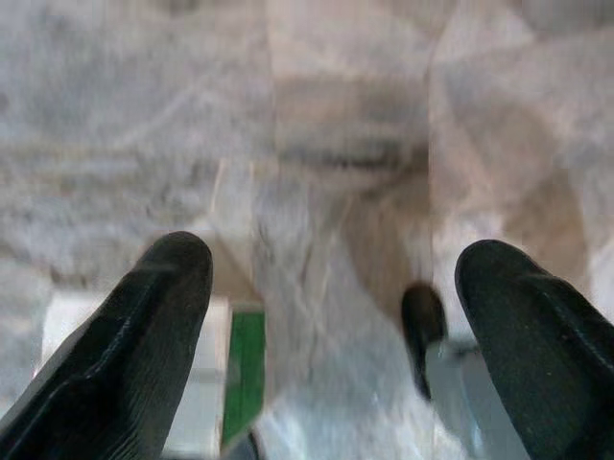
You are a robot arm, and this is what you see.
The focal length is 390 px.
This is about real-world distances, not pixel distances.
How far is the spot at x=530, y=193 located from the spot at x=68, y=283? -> Approximately 83.3 cm.
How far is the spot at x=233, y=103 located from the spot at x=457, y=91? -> Approximately 39.3 cm.
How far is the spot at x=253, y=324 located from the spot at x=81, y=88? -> Approximately 58.7 cm.
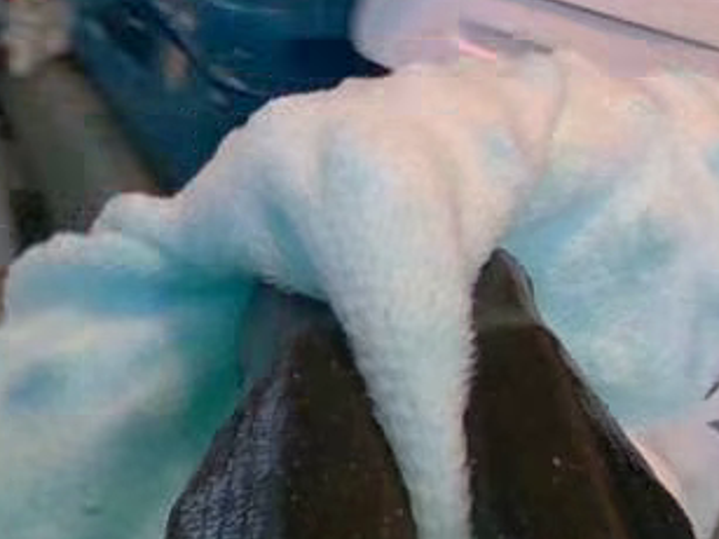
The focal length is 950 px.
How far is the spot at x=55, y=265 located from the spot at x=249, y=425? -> Approximately 6.1 cm.
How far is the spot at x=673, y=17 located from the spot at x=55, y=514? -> Approximately 57.1 cm.
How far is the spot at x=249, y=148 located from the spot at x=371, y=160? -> Approximately 1.9 cm.
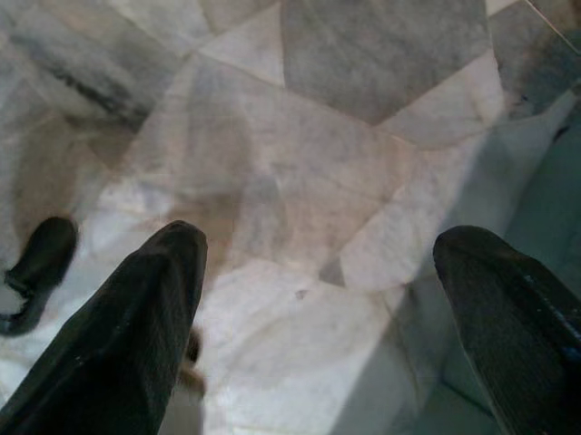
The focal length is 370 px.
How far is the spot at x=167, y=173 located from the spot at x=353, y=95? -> Approximately 38.8 cm.
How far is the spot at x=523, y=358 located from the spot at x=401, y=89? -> Approximately 77.7 cm.
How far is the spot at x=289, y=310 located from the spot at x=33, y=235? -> Approximately 43.4 cm.
